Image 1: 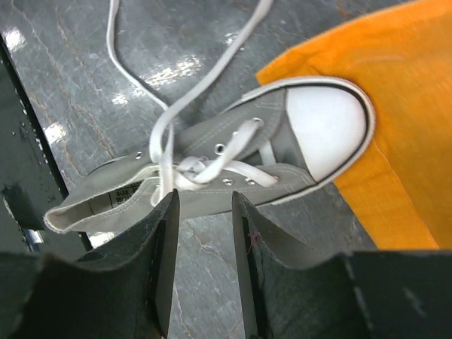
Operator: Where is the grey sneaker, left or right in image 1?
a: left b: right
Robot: b
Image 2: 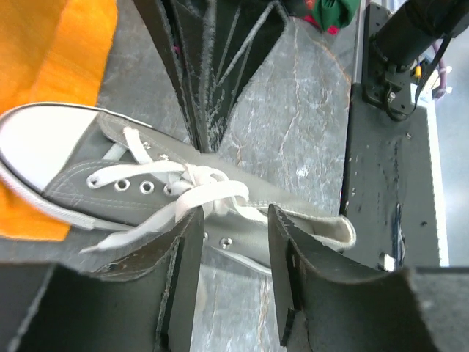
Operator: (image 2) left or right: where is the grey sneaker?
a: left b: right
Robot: a
